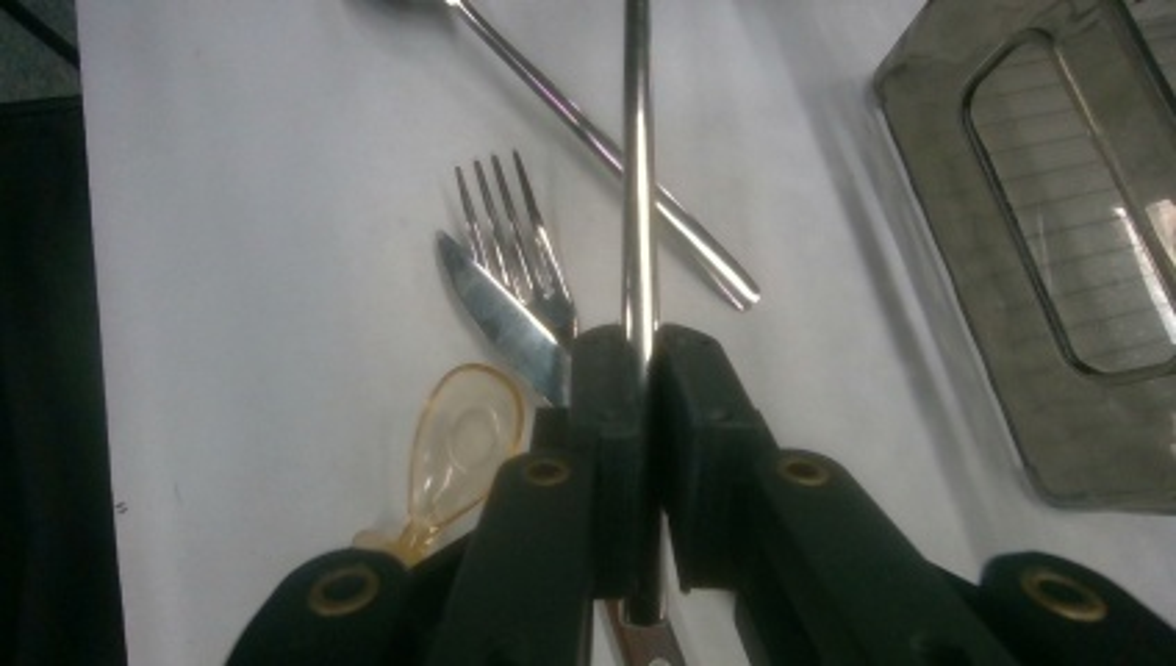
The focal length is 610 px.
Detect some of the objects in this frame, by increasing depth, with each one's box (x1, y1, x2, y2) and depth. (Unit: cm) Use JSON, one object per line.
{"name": "gray transparent plastic basket", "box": [874, 0, 1176, 511], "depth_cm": 14.7}
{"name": "silver knife", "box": [438, 233, 571, 405], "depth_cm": 16.8}
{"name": "clear amber plastic spoon", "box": [352, 364, 524, 566], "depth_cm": 16.8}
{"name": "silver fork", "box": [455, 150, 577, 344], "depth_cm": 18.2}

